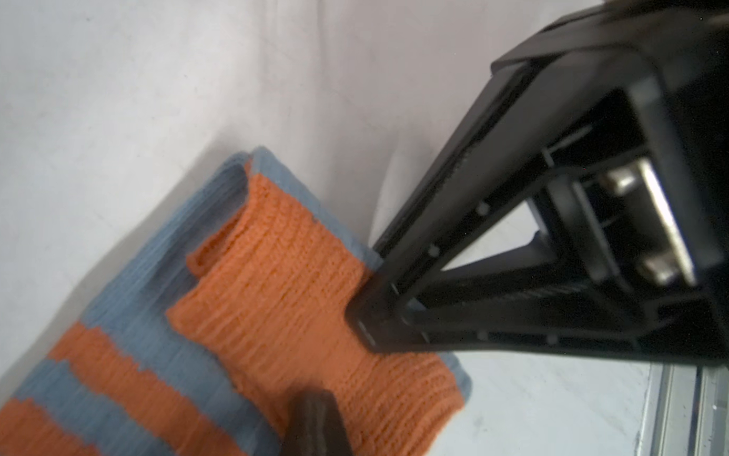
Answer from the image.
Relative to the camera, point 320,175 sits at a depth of 12.0 centimetres.
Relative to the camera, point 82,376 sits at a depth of 7.5 centimetres.
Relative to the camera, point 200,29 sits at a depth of 10.4 centimetres.
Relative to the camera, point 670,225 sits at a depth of 7.2 centimetres.
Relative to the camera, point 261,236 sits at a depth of 8.8 centimetres.
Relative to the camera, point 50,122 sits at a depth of 8.0 centimetres.
